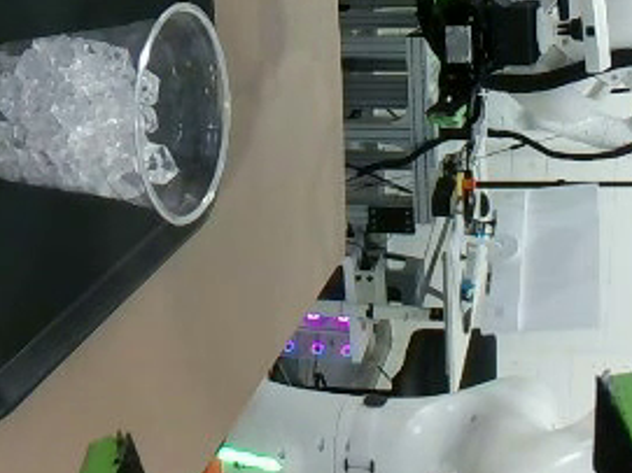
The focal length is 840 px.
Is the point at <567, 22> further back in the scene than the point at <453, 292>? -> no
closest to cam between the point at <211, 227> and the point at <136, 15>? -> point at <136, 15>
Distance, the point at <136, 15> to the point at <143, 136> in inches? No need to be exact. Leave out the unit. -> 8
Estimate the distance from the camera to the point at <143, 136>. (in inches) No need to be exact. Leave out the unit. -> 14
